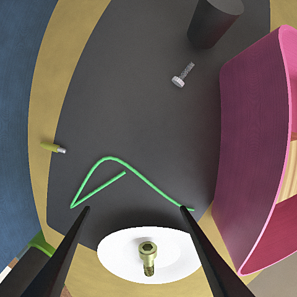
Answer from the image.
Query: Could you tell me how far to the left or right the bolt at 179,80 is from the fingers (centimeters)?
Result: The side-to-side move that centers the gripper on the bolt at 179,80 is 4.0 cm to the right.
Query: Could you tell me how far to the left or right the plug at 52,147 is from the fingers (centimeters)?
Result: The side-to-side move that centers the gripper on the plug at 52,147 is 9.5 cm to the left.
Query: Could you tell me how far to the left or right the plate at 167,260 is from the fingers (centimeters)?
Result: The side-to-side move that centers the gripper on the plate at 167,260 is 4.9 cm to the right.
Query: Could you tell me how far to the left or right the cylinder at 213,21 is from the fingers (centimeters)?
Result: The side-to-side move that centers the gripper on the cylinder at 213,21 is 5.7 cm to the right.
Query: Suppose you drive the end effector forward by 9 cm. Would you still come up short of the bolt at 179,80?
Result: No
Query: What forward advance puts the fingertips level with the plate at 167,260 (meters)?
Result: The forward offset of the plate at 167,260 from the gripper's fingertips along the gripper's axis is 0.050 m.
